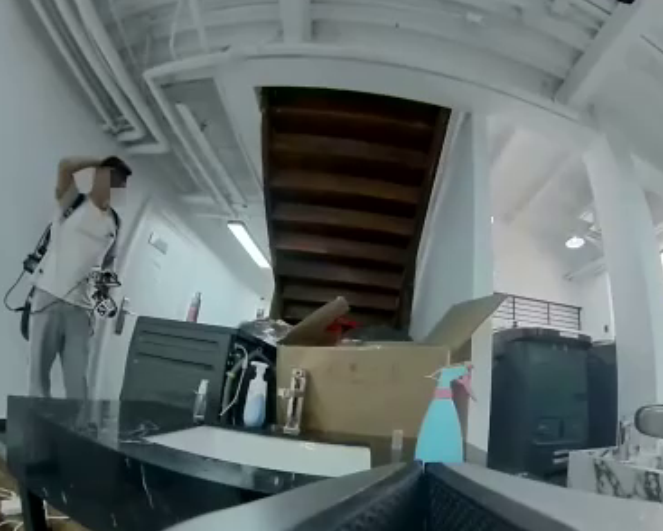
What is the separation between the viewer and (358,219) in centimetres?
227.7

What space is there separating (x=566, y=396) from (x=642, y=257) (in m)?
0.819

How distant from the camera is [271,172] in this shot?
2226mm

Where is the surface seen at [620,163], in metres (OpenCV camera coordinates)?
(1.621, -0.755, 1.058)

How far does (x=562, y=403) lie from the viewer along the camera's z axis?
82.7 centimetres

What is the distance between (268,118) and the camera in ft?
6.482

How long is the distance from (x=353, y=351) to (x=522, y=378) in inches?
31.95

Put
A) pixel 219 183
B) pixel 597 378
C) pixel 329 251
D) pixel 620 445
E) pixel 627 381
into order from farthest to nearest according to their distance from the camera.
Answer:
pixel 219 183, pixel 329 251, pixel 597 378, pixel 627 381, pixel 620 445

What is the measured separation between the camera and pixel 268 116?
197.2cm

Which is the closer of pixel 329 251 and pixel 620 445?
pixel 620 445

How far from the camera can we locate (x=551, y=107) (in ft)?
4.150

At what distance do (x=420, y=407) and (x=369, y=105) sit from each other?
193.3 cm

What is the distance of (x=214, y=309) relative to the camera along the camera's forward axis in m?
3.739

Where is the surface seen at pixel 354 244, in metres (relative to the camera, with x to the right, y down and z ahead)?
(0.199, -0.184, 2.439)

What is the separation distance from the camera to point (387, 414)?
2.258 ft

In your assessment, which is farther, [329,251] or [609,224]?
[329,251]

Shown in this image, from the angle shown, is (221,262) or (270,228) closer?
(270,228)

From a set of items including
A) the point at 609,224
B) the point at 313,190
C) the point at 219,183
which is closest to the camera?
the point at 609,224

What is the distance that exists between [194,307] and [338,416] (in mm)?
1070

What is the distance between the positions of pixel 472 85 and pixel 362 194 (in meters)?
1.056

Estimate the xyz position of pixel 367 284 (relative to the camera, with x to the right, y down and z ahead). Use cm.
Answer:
(32.8, 17.1, 255.0)

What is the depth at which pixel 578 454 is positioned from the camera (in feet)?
1.590

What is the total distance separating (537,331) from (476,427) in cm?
55.0
